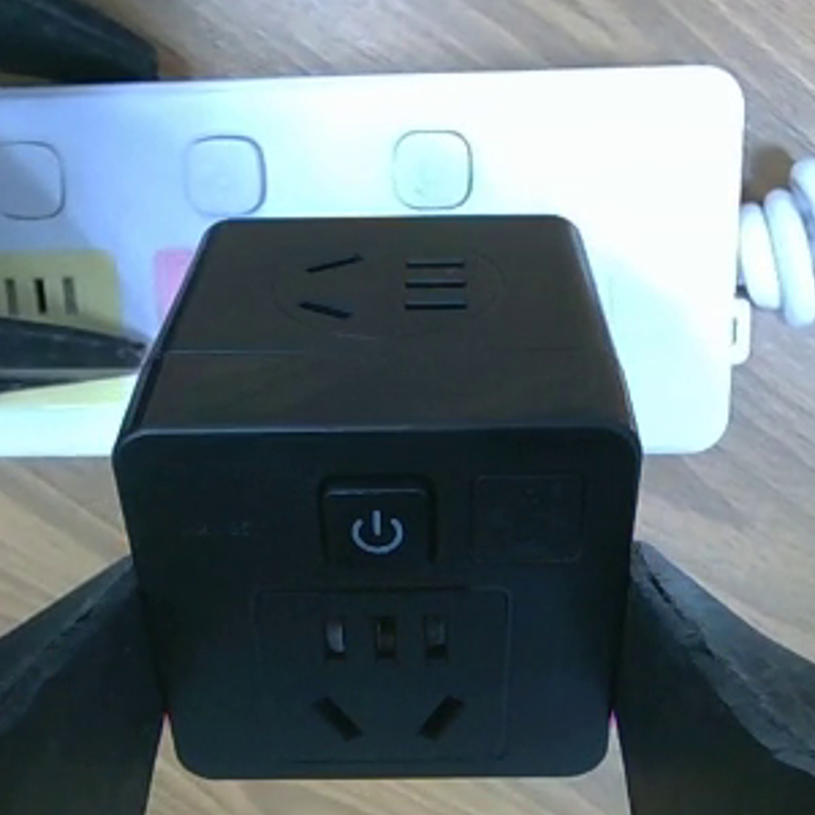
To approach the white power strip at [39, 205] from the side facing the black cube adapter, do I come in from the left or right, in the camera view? right
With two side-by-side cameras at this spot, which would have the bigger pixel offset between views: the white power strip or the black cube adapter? the black cube adapter
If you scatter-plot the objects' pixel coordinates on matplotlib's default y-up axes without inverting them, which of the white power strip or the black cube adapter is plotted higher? the black cube adapter
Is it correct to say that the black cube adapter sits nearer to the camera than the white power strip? yes
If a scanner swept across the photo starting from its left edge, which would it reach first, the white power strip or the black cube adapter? the white power strip
